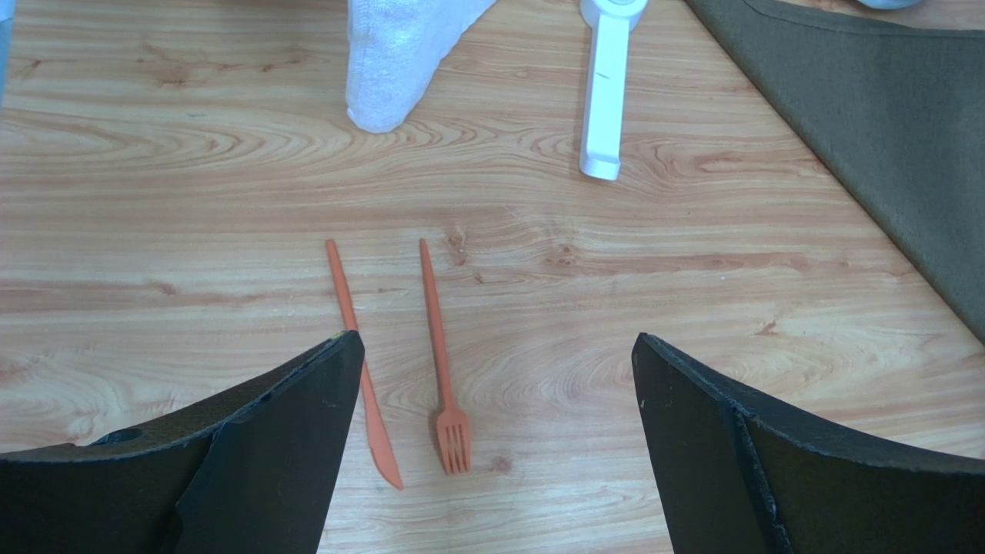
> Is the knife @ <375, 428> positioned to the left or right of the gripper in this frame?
left
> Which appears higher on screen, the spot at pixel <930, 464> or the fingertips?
the fingertips
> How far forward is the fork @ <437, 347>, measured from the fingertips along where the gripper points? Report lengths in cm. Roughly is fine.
about 12 centimetres
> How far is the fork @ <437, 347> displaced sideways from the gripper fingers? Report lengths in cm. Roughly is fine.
left by 5 centimetres
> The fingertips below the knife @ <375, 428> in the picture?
no
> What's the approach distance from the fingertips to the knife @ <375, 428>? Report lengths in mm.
about 66 millimetres
